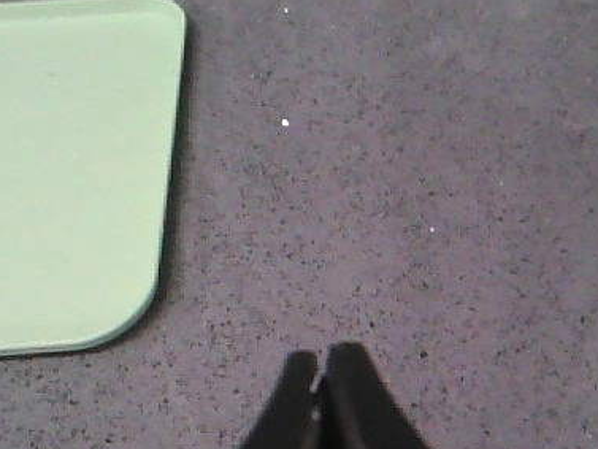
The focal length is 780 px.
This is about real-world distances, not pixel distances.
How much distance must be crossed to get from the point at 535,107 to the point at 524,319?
5.63 inches

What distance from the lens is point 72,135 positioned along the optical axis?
449 millimetres

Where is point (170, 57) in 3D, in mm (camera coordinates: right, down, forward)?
(-80, -104, 487)

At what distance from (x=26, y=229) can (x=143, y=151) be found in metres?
0.075

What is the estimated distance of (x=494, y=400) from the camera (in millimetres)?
331

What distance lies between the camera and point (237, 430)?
0.332 metres

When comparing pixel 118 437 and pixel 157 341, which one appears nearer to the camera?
pixel 118 437

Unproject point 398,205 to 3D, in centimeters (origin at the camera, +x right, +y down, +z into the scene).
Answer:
(5.2, -1.0, 40.1)

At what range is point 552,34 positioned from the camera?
0.478 metres

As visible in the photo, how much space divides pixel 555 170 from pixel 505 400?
0.137 metres

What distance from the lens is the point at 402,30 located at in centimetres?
49.2

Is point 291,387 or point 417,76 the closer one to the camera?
point 291,387

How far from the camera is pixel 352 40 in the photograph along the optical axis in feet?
1.604

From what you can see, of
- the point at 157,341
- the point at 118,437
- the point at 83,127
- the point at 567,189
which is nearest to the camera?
the point at 118,437

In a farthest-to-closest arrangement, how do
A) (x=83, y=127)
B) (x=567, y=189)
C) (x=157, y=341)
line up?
(x=83, y=127) > (x=567, y=189) > (x=157, y=341)

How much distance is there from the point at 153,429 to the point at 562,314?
187 millimetres

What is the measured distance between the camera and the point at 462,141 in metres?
0.426

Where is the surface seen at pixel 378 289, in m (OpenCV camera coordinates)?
(0.038, 0.031, 0.370)

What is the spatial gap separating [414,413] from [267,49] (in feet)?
0.843

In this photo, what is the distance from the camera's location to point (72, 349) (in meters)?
0.357

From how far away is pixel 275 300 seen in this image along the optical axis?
1.217 ft

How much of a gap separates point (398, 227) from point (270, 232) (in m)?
0.065
